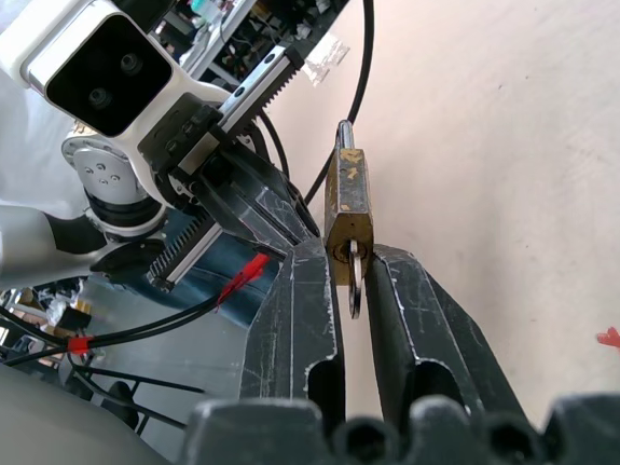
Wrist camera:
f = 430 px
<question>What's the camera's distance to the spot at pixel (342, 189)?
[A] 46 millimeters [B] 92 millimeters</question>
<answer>B</answer>
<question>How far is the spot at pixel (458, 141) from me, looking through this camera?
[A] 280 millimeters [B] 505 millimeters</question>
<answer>A</answer>
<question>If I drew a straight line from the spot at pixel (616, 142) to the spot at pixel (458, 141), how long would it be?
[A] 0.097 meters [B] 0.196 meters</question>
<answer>A</answer>
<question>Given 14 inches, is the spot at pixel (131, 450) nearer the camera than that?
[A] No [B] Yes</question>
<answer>B</answer>
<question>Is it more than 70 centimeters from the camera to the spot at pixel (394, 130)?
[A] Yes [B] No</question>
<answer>B</answer>
